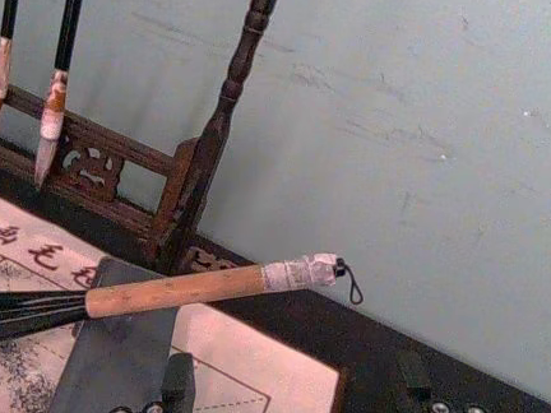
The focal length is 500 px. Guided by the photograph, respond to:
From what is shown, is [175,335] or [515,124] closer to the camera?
[175,335]

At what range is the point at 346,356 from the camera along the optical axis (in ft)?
1.263

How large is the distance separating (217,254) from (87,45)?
21.5 cm

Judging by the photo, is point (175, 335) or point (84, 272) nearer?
point (175, 335)

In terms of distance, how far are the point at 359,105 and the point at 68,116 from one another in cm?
21.1

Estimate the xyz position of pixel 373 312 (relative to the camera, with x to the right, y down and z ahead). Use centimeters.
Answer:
(8.7, 9.5, 44.8)

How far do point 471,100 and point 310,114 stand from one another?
0.121m

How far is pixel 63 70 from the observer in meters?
0.299

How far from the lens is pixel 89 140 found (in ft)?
1.057

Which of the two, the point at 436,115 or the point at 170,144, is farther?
the point at 170,144

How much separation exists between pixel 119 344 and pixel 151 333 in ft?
0.060

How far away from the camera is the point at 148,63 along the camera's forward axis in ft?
1.393

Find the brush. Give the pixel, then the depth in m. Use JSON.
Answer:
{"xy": [186, 289], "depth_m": 0.221}

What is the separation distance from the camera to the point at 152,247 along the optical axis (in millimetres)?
326

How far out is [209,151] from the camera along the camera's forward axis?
30.4cm

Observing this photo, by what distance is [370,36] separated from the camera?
37.1 centimetres

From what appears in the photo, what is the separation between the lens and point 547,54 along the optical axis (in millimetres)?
345

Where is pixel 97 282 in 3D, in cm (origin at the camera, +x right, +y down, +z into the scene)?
(-9.5, 4.1, 26.7)
